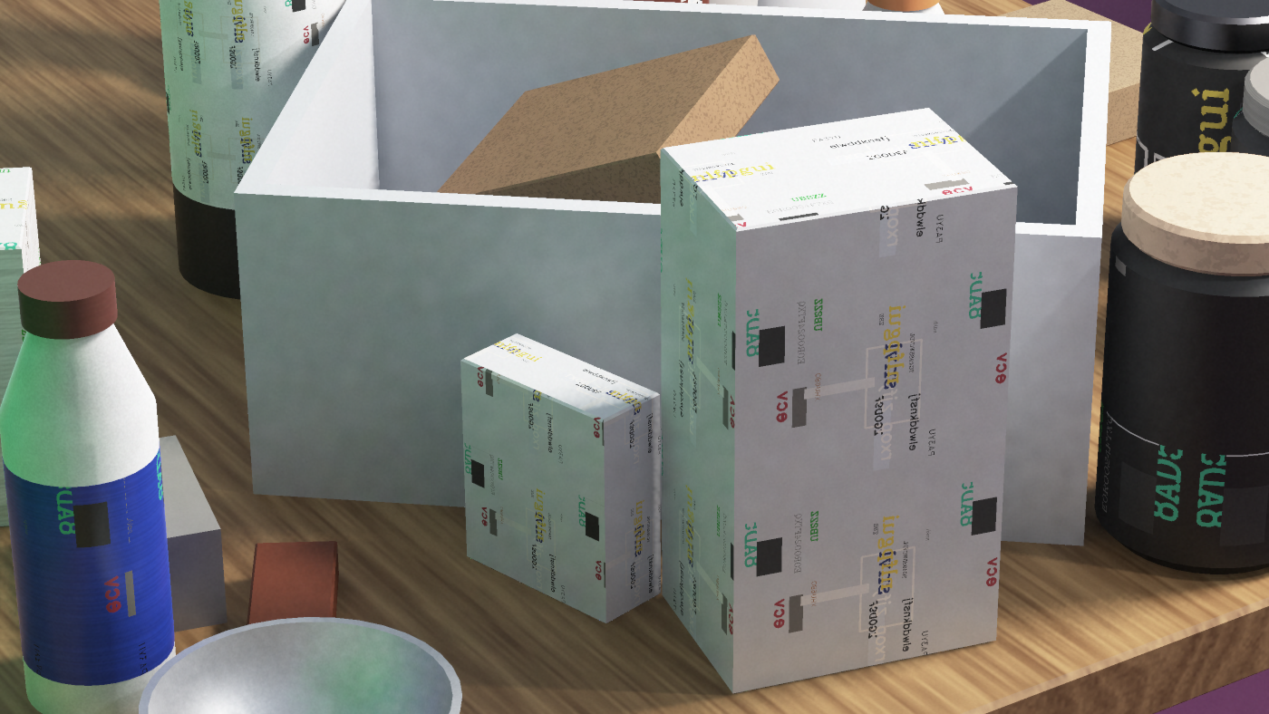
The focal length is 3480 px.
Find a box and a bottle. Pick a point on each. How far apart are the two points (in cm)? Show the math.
Box: at (562, 477), depth ≈ 117.1 cm
Bottle: at (84, 499), depth ≈ 109.2 cm
Difference across the image ≈ 14.8 cm
Depth difference = 117.1 − 109.2 = 7.9 cm
Distance = √(difference across the image² + depth difference²) = √(14.8² + 7.9²) = 16.8 cm
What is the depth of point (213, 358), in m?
1.36
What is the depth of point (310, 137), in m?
1.28
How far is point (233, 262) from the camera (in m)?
1.40
